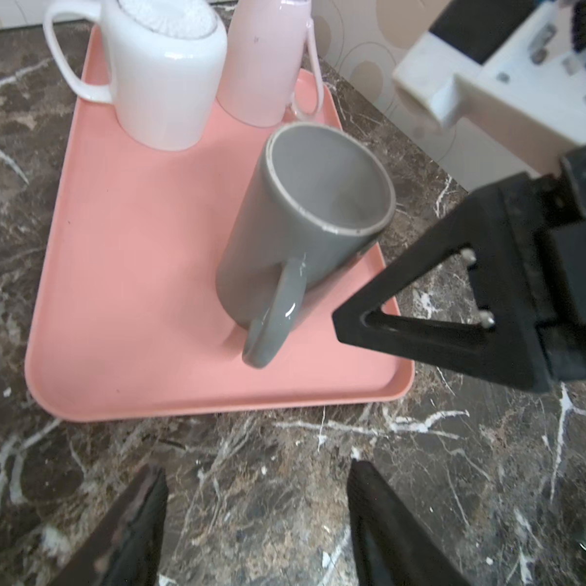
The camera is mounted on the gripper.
Would the pink mug near (272, 25) lead if the pink mug near (272, 25) and the handle near (269, 330) got reeled in toward the camera together? Return JSON.
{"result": "no"}
Sliding a ruler held flat across the picture from its bottom edge upward, which of the handle near (269, 330) or the white mug near (161, 37) does the ruler reach first? Return JSON.
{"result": "the handle"}
If the photo were cut along a vertical line running between the handle near (269, 330) and the white mug near (161, 37), which piece would hold the white mug near (161, 37), the left or right one? Return JSON.
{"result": "left"}
Suppose a depth-based mist overlay is applied to the picture. Which of the handle near (269, 330) or the pink mug near (272, 25) would be hidden less by the mist? Return JSON.
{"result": "the handle"}
From the camera's view, would pushing the pink mug near (272, 25) on its left side make it slide toward the white mug near (161, 37)? Return JSON.
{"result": "no"}
